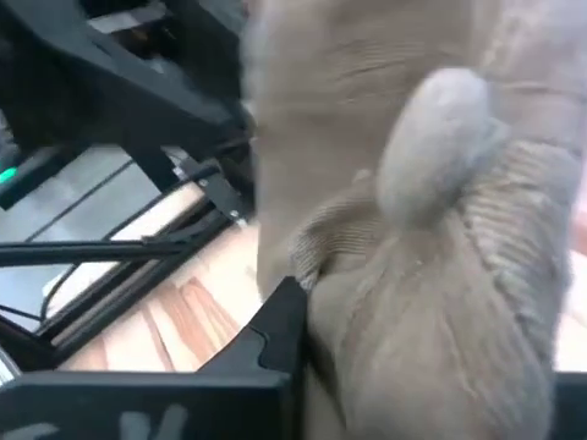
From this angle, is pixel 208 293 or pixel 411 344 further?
pixel 208 293

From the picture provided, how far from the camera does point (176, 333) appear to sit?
457 mm

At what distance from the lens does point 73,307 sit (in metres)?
0.529

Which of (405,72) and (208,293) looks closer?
(405,72)

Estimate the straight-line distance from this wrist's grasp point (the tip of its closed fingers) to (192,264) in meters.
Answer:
0.438

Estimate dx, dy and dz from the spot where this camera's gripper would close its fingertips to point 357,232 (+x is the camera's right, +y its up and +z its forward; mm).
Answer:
(11, 16, -20)

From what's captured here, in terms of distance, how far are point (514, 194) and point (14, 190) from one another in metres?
1.013

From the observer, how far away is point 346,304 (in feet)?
0.260

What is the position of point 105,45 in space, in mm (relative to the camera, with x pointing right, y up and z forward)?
(-57, 53, 116)

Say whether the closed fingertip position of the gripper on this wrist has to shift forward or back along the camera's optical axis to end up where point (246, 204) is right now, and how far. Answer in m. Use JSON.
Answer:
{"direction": "forward", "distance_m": 0.427}

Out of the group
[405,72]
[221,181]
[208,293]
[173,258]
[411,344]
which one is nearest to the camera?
[411,344]

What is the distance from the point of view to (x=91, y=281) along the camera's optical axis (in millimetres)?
557

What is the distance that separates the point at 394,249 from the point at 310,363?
0.030 metres

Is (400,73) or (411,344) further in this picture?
(400,73)

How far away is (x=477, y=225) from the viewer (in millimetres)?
67

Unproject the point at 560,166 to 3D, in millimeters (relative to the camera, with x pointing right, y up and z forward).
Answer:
(44, 9, 69)

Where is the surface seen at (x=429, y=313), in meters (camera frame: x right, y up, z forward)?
(0.022, -0.015, 0.065)

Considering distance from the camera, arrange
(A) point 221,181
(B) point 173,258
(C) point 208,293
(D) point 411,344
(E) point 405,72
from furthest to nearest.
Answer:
(A) point 221,181
(B) point 173,258
(C) point 208,293
(E) point 405,72
(D) point 411,344

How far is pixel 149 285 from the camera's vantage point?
51.8cm

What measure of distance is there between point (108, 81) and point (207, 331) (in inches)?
14.60

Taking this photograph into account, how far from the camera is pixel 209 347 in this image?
0.425 meters

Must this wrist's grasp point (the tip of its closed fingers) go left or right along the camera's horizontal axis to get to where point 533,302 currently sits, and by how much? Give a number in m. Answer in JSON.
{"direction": "right", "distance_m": 0.032}

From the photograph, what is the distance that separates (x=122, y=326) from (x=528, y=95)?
20.64 inches

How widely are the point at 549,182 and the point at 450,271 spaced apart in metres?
0.022

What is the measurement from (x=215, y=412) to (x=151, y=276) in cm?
52.1

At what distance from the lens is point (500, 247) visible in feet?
0.211

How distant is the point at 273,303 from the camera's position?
0.085 meters
